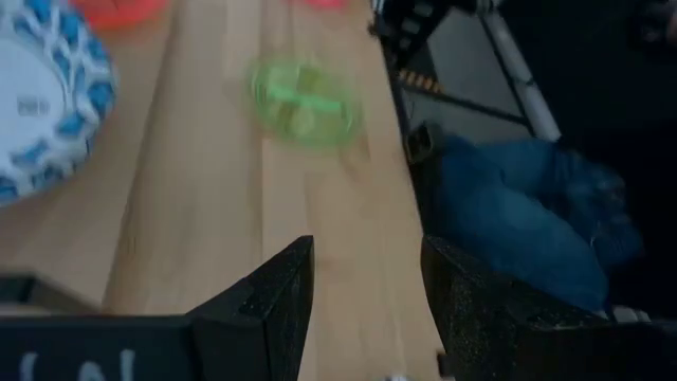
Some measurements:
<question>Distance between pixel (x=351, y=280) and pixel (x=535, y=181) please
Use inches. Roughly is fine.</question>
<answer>19 inches or so.</answer>
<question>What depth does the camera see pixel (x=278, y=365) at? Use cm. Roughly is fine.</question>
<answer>7 centimeters.</answer>
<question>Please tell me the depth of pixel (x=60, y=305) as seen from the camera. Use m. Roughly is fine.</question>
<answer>Depth: 0.21 meters.</answer>
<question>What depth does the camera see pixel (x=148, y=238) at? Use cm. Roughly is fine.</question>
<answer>Somewhere near 29 centimeters.</answer>
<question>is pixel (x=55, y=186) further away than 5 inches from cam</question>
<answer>Yes.</answer>
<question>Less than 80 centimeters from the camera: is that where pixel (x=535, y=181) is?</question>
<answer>Yes.</answer>
